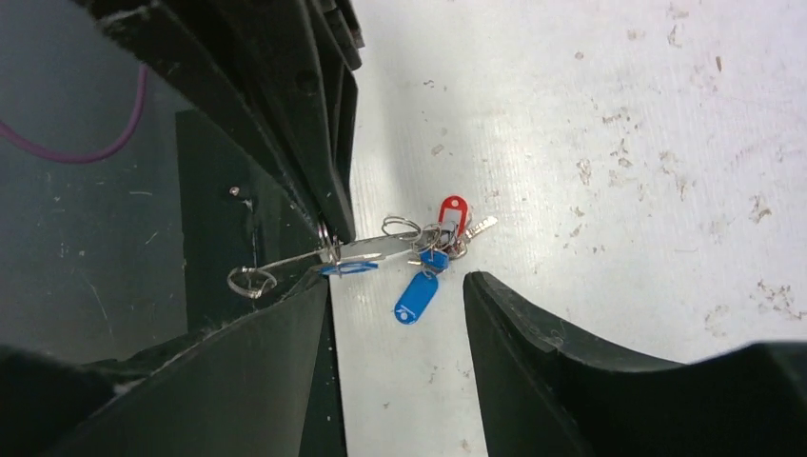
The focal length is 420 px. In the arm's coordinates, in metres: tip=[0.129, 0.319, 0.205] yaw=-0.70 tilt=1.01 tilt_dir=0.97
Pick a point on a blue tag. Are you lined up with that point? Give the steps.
Blue tag: pixel (422, 289)
Where the gripper would land if lowered vertically: (432, 280)
Error right in the picture ≈ -0.009 m
Error up in the picture ≈ -0.008 m
Picture right, in the arm's axes = (cos(yaw), sin(yaw)) = (cos(-0.70), sin(-0.70)) = (0.765, -0.644)
Picture up, in the arm's axes = (-sin(yaw), cos(yaw)) = (0.644, 0.765)
Move = error right · picture right + error up · picture up = -0.009 · (0.765, -0.644) + (-0.008) · (0.644, 0.765) = (-0.012, 0.000) m
Goal = tip + move = (0.129, 0.319) + (-0.012, 0.000) = (0.117, 0.319) m
Distance to move = √((-0.012)² + 0.000²) = 0.012 m
Lined up (within 0.02 m)? 0.012 < 0.02, so yes
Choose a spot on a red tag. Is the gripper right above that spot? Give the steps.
Red tag: pixel (455, 205)
Where the gripper would land if lowered vertically: (432, 280)
Error right in the picture ≈ 0.020 m
Error up in the picture ≈ 0.064 m
Picture right, in the arm's axes = (cos(yaw), sin(yaw)) = (cos(-0.70), sin(-0.70)) = (0.765, -0.644)
Picture up, in the arm's axes = (-sin(yaw), cos(yaw)) = (0.644, 0.765)
Move = error right · picture right + error up · picture up = 0.020 · (0.765, -0.644) + 0.064 · (0.644, 0.765) = (0.057, 0.036) m
Goal = tip + move = (0.129, 0.319) + (0.057, 0.036) = (0.186, 0.355) m
Distance to move = √(0.057² + 0.036²) = 0.067 m
Lined up (within 0.02 m)? 0.067 ≥ 0.02, so no
